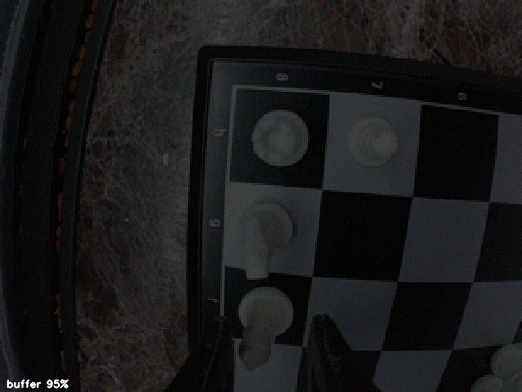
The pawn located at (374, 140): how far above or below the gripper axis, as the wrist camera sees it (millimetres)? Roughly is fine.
46 up
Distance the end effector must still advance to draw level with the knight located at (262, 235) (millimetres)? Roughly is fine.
10
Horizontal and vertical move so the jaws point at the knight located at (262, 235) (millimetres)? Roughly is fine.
2 to the left, 30 up
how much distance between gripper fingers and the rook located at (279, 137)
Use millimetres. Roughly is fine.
59
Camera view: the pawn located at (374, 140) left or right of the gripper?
right
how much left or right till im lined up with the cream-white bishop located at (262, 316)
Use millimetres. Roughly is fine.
3 to the left
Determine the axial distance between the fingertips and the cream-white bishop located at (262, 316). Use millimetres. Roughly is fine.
10
